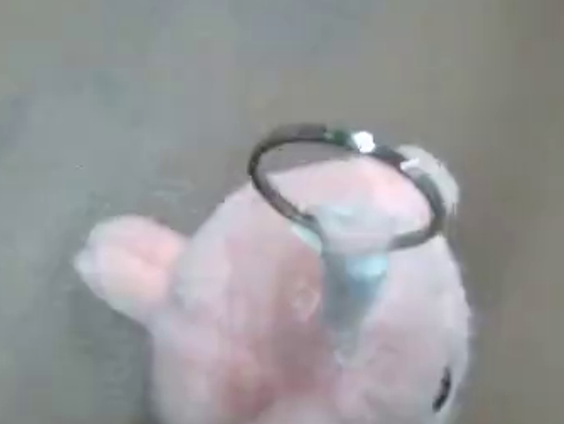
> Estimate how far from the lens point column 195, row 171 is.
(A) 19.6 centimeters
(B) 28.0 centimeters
(A) 19.6 centimeters
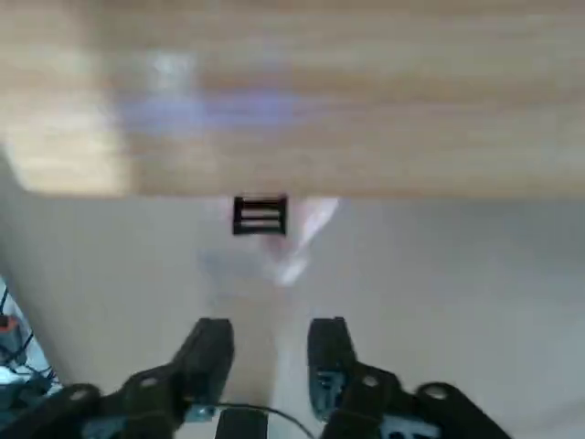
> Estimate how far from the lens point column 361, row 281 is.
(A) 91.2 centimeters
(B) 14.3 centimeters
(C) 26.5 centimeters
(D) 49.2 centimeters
(D) 49.2 centimeters
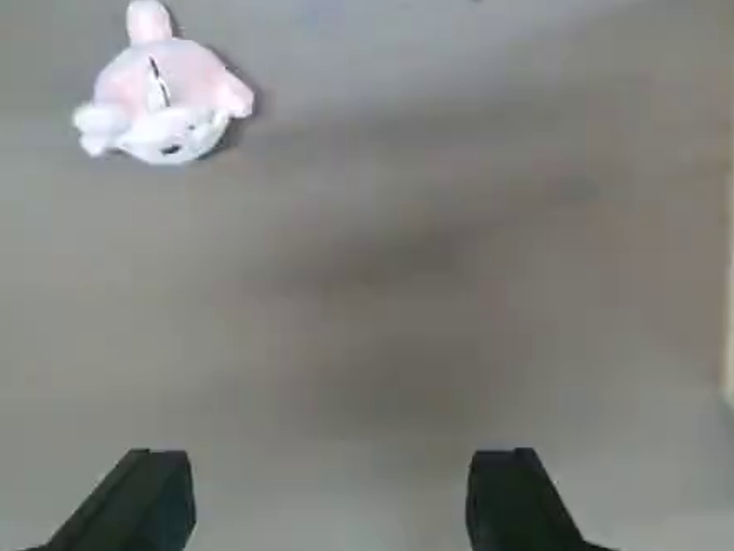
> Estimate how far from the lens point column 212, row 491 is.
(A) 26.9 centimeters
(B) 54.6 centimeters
(B) 54.6 centimeters
